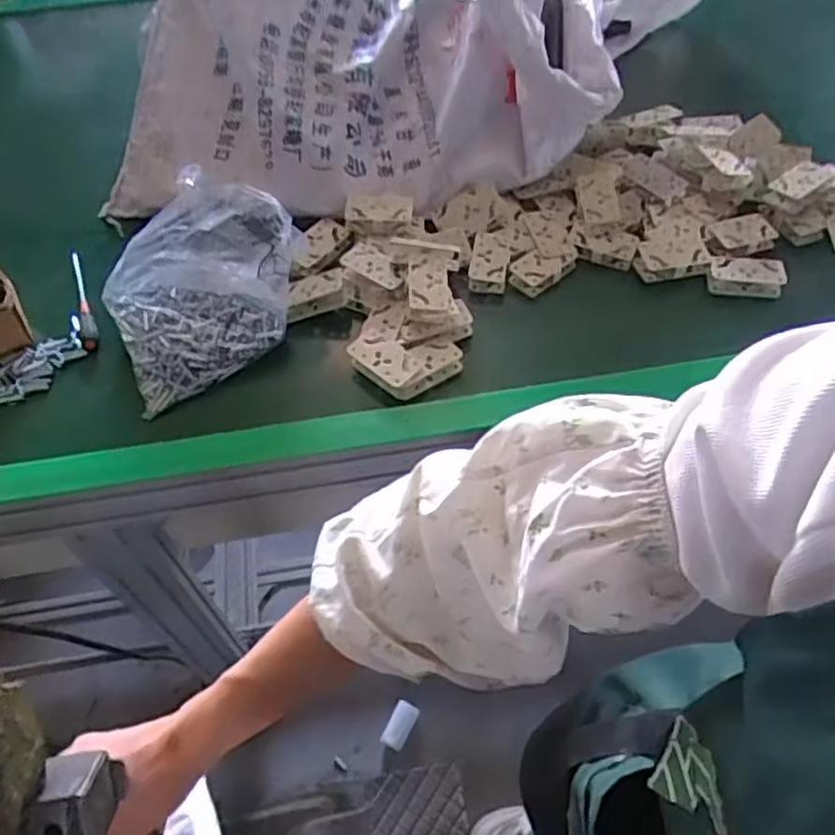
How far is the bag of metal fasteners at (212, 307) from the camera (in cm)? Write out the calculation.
Edges: (193, 164), (193, 397)
True size parallel to the image plane ~ 24.9 cm
Size in the image = 397 - 164 = 233 px
Focal length ~ 700 px
Depth = focal length * true size / size in the image = 700 * 24.9 / 233 = 74.8 cm
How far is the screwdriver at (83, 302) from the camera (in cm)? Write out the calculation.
Edges: (71, 251), (93, 351)
True size parallel to the image plane ~ 12.0 cm
Size in the image = sqrt((93 - 71)**2 + (351 - 251)**2) = 102 px
Depth = focal length * true size / size in the image = 700 * 12.0 / 102 = 82.4 cm
